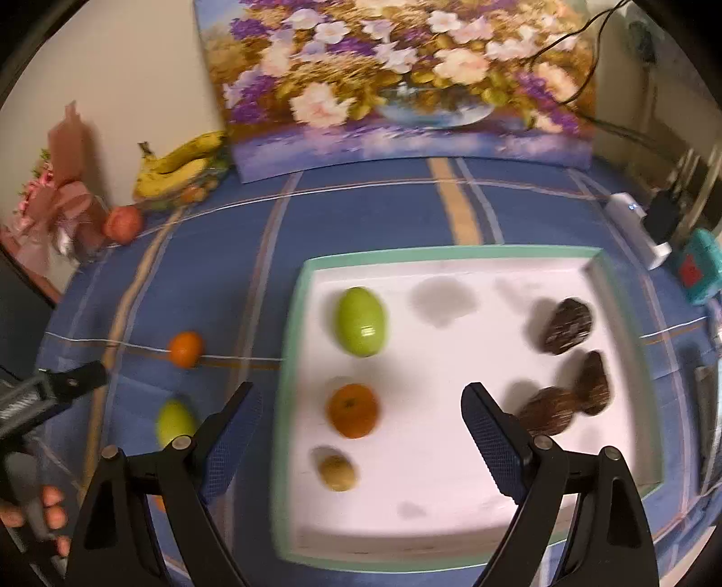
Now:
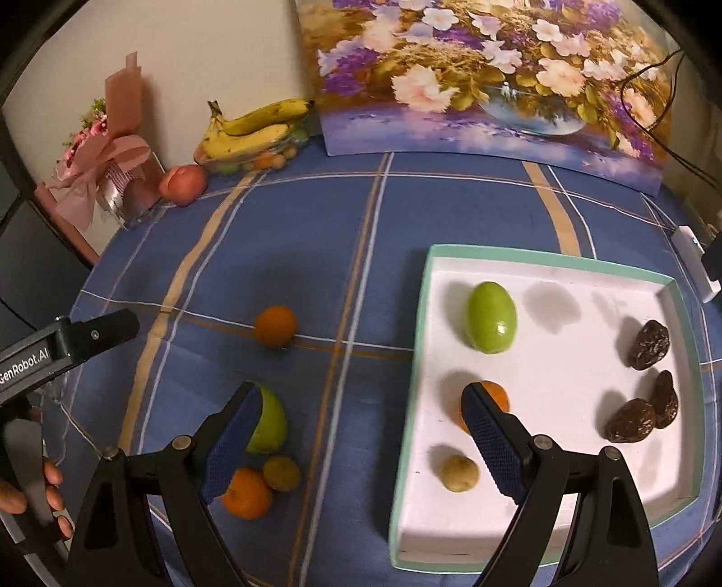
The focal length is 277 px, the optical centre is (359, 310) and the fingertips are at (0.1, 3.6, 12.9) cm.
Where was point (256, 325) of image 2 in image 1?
[172, 349]
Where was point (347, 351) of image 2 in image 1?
[242, 366]
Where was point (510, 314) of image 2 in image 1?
[377, 316]
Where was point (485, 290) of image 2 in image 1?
[350, 296]
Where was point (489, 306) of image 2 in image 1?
[353, 311]
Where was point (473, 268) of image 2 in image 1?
[352, 276]
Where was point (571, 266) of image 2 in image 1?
[467, 256]
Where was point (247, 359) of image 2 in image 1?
[171, 380]
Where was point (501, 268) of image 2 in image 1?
[383, 271]
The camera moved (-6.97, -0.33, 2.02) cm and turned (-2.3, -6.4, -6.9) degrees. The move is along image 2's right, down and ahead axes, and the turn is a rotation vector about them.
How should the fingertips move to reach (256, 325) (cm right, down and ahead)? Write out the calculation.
Match in image 1: (172, 349)
Lens distortion: too large to triangulate
Depth by eye ~ 20.9 cm
Right of the camera ~ -8.2 cm
Down from the camera ~ 1.2 cm
From the fingertips = (right, down, depth) - fingertips = (-8.2, 1.2, 20.9) - (0.1, 3.6, 12.9) = (-8.3, -2.4, 8.0) cm
Between the fingers? no
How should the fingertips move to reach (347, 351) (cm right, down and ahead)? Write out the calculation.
Match in image 1: (242, 366)
Lens distortion: too large to triangulate
Depth by eye ~ 21.3 cm
Right of the camera = (x - centre x) * depth / focal length = (347 - 359) * 21.3 / 277 = -0.9 cm
Down from the camera = (y - centre y) * depth / focal length = (351 - 310) * 21.3 / 277 = 3.2 cm
From the fingertips = (right, down, depth) - fingertips = (-0.9, 3.2, 21.3) - (0.1, 3.6, 12.9) = (-1.0, -0.4, 8.4) cm
Between the fingers? no
